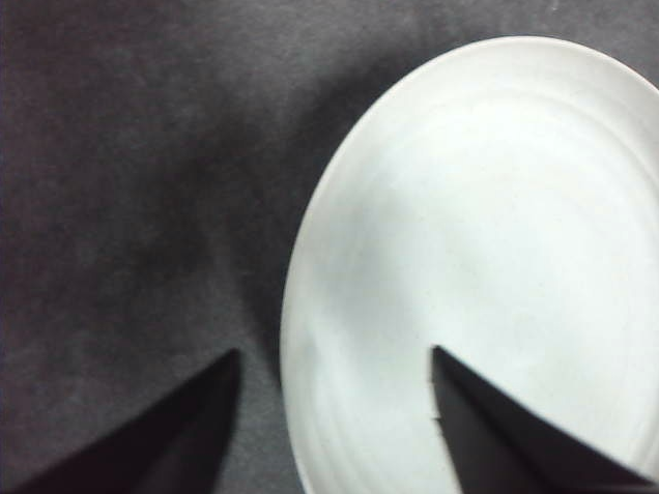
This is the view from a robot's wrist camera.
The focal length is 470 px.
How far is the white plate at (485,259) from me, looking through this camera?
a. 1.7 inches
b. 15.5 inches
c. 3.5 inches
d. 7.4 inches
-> d
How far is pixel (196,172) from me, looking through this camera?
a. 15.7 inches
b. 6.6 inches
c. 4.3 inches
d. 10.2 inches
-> b
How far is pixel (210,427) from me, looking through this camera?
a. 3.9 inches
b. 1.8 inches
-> a
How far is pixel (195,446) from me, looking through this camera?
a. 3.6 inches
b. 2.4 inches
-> a
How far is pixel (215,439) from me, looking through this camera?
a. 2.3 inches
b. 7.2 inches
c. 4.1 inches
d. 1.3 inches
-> c
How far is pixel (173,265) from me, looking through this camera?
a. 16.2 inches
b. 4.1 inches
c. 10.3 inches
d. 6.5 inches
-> d
